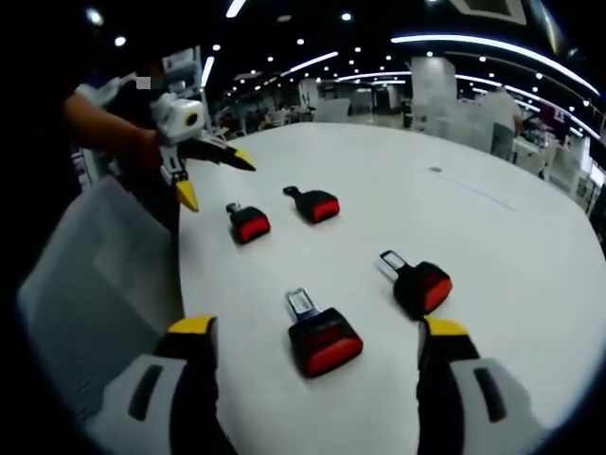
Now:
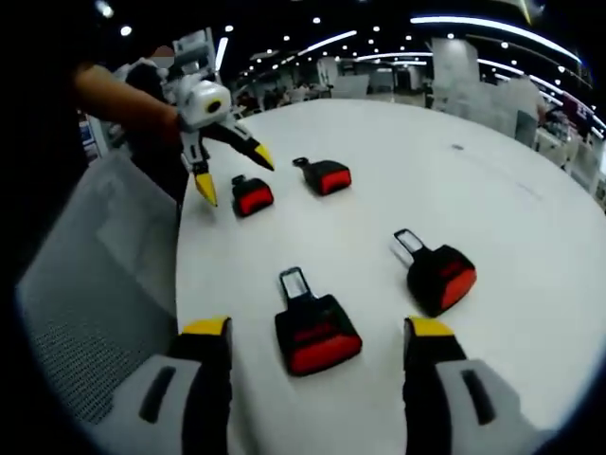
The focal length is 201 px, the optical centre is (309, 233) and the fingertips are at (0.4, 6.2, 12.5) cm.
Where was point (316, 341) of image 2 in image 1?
[325, 346]
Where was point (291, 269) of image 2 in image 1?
[296, 290]
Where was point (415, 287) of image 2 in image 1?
[400, 297]
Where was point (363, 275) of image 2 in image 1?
[355, 290]
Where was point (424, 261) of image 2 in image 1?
[407, 276]
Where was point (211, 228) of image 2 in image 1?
[212, 257]
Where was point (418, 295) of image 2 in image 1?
[403, 303]
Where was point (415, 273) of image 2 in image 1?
[400, 286]
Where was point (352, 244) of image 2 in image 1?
[344, 265]
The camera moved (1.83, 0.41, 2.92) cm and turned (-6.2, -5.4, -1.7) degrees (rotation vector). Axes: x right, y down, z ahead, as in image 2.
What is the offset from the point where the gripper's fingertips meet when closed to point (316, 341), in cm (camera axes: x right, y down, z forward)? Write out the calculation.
Same point in image 1: (325, 346)
Lens distortion: noticeable, but triangulation still works here
Corrected for the turn = (325, 346) rotated by (6.2, 5.4, 1.7) degrees = (340, 321)
Parallax in x = 340 - 316 = 24 px
Pixels from centre = 340 - 309 = 31 px
Depth = (focal length * move right - pixels from centre * move ahead) / parallax = (201 * 1.83 - 31 * 2.92) / 24 = (367.83 - 90.52) / 24 = 277.31 / 24 = 11.6 cm
Right of the camera ~ 0.5 cm
Down from the camera ~ 7.0 cm
From the fingertips = (right, down, depth) - fingertips = (0.5, 7.0, 11.6) - (0.4, 6.2, 12.5) = (0.1, 0.8, -0.9) cm
Would closing now pinch that exact spot? yes
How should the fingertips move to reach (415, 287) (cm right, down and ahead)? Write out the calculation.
Same point in image 1: (400, 297)
Lens distortion: too large to triangulate
Depth ~ 13.6 cm
Right of the camera ~ 8.2 cm
Down from the camera ~ 4.2 cm
From the fingertips = (right, down, depth) - fingertips = (8.2, 4.2, 13.6) - (0.4, 6.2, 12.5) = (7.8, -2.0, 1.1) cm
Would closing now pinch that exact spot? no
